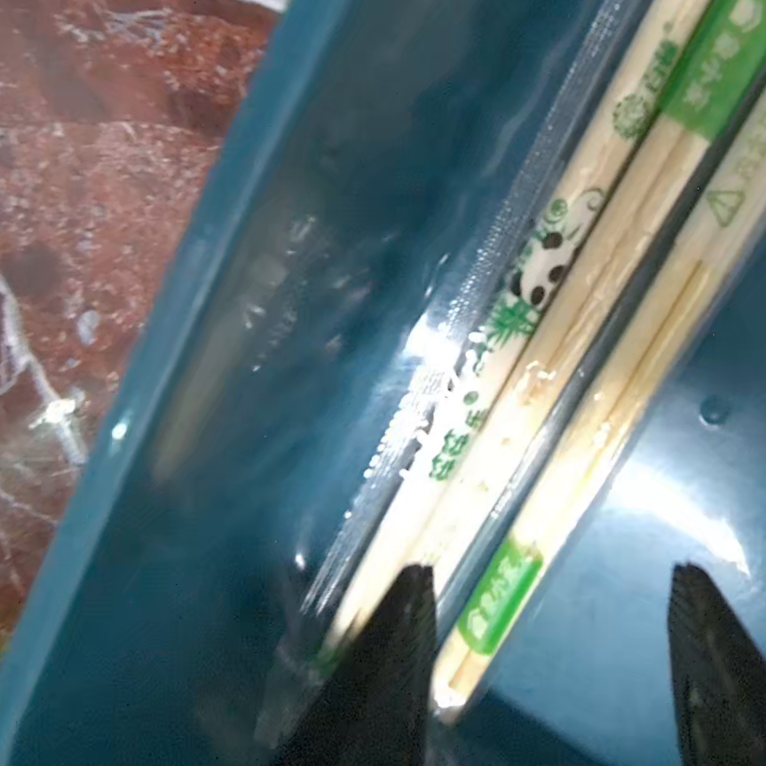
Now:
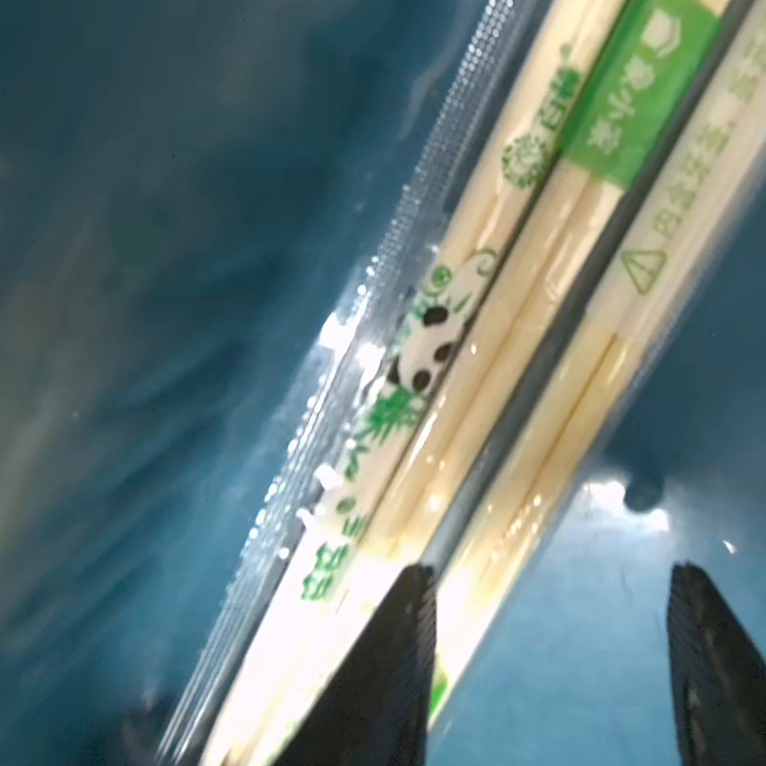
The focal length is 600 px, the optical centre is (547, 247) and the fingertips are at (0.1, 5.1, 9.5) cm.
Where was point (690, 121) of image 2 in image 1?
out of view
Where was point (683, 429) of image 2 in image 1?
[751, 356]
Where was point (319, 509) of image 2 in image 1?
[449, 400]
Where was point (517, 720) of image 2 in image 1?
[597, 611]
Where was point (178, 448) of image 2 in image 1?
[342, 342]
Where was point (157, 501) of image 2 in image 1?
[319, 386]
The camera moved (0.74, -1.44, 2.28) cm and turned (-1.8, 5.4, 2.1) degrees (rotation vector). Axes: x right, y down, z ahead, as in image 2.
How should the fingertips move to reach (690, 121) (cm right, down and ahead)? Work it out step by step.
Match in image 1: out of view, so can't triangulate
Depth by eye ≈ 8.8 cm
Right of the camera = (x - centre x) × depth / focal length = (690 - 547) × 8.8 / 600 = 2.1 cm
Down from the camera = (y - centre y) × depth / focal length = (121 - 247) × 8.8 / 600 = -1.8 cm
From the fingertips = (right, down, depth) - fingertips = (2.1, -1.8, 8.8) - (0.1, 5.1, 9.5) = (2.0, -6.9, -0.7) cm
Between the fingers? no
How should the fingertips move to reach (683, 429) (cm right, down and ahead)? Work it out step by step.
Match in image 1: (751, 356)
Lens distortion: small
Corrected for the turn = (751, 356) rotated by (1.8, -5.4, -2.1) degrees = (692, 328)
Parallax in y = 328 - 429 = -101 px
Pixels from centre = 328 - 247 = 81 px
Depth = (focal length × move down - pixels from centre × move ahead) / parallax = (600 × (-1.44) - 81 × 2.28) / (-101) = (-864 - 184.68) / (-101) = -1048.68 / (-101) = 10.4 cm
Right of the camera ≈ 2.4 cm
Down from the camera ≈ 2.9 cm
From the fingertips = (right, down, depth) - fingertips = (2.4, 2.9, 10.4) - (0.1, 5.1, 9.5) = (2.3, -2.2, 0.9) cm
Between the fingers? no
